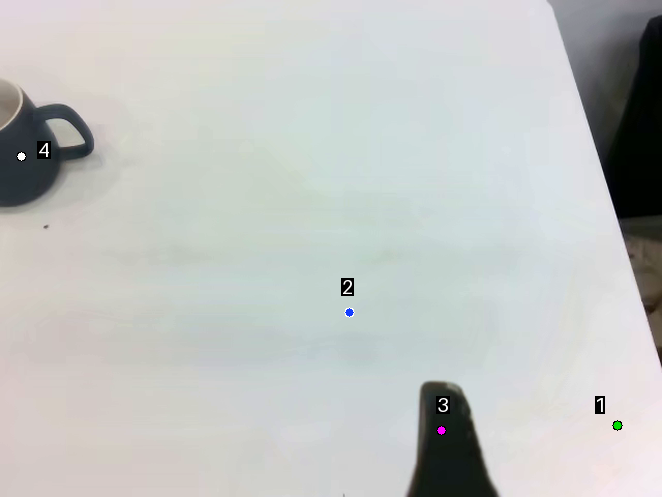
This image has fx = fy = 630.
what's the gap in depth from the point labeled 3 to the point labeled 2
415 mm.
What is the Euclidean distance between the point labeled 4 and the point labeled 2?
Just about 304 mm.
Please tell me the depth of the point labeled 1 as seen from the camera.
Roughly 476 mm.
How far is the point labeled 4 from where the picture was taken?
About 533 mm from the camera.
